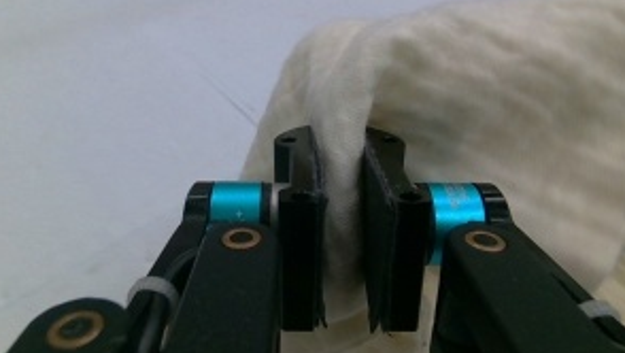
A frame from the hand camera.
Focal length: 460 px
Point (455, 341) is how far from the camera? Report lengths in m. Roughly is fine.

0.08 m

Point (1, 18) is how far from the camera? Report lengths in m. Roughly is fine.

0.25 m

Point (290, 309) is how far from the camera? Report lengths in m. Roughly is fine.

0.08 m

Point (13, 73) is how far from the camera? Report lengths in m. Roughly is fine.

0.22 m

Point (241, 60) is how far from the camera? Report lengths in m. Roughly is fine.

0.26 m

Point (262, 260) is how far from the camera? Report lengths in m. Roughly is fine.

0.07 m

